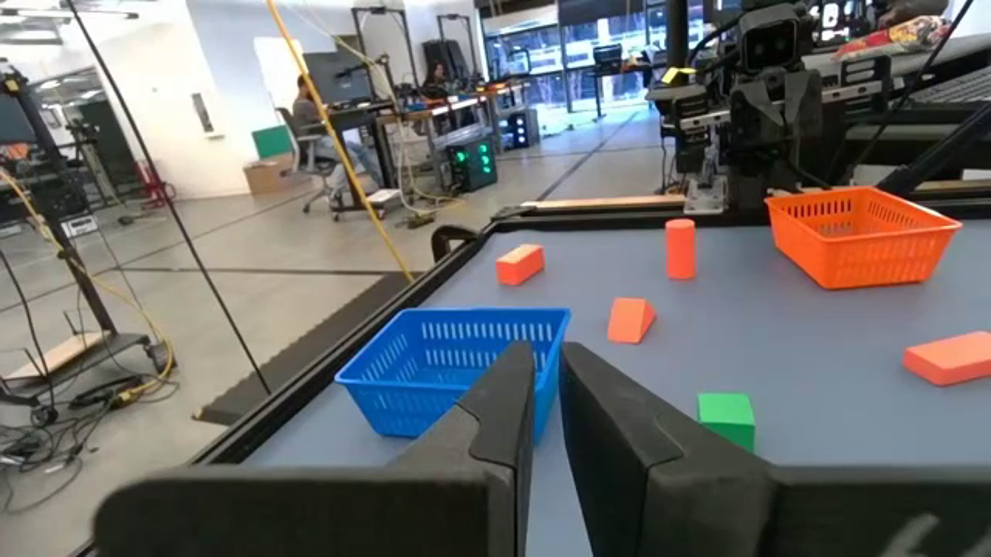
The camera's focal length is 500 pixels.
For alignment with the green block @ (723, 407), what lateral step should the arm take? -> 12.7 centimetres right
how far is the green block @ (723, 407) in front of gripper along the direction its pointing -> 16.7 centimetres
